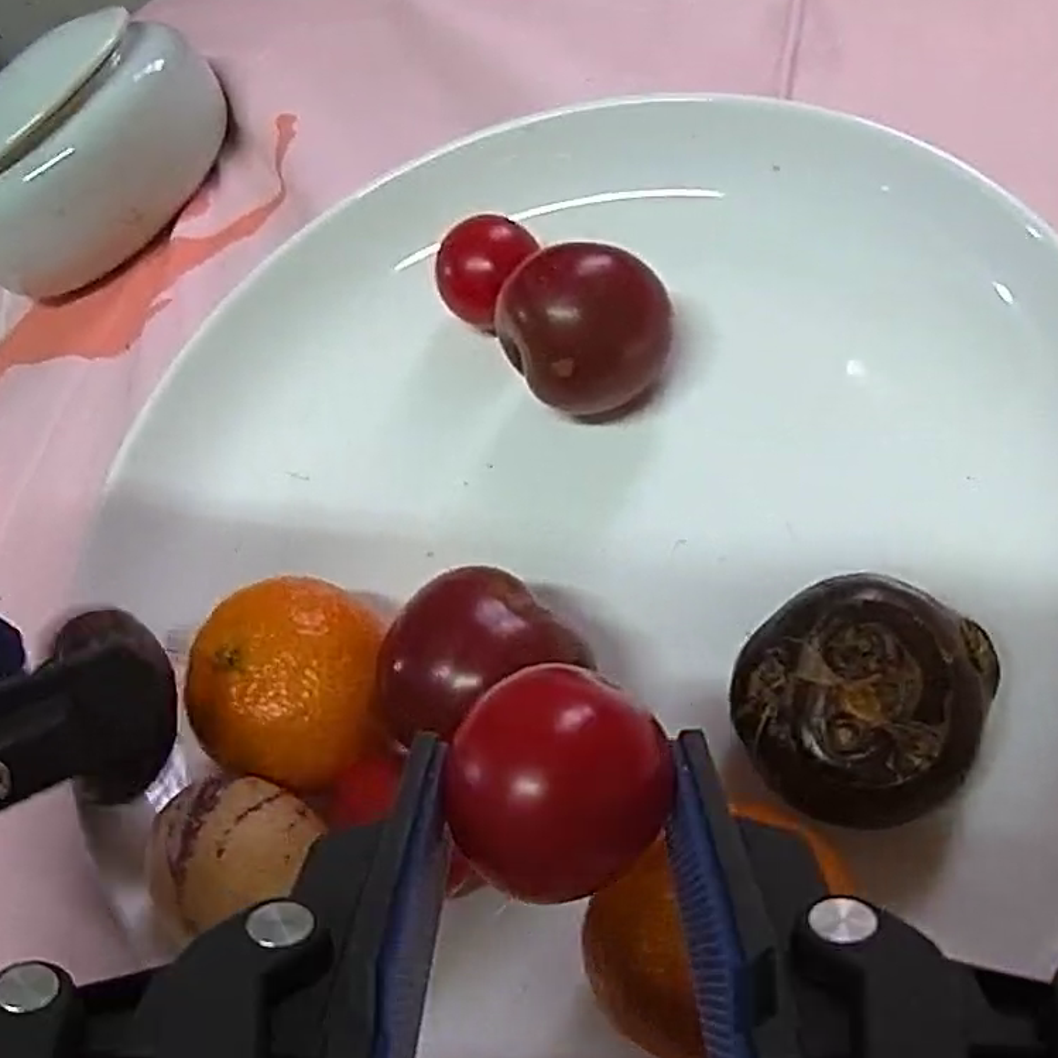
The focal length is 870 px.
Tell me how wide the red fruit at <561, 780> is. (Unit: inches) It measures about 1.1 inches.
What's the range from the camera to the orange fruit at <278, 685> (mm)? The depth is 159 millimeters.
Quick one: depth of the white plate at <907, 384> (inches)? Roughly 7.3 inches.
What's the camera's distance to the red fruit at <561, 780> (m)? Its depth is about 0.103 meters.
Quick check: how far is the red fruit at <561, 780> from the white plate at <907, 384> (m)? The distance is about 0.132 meters.
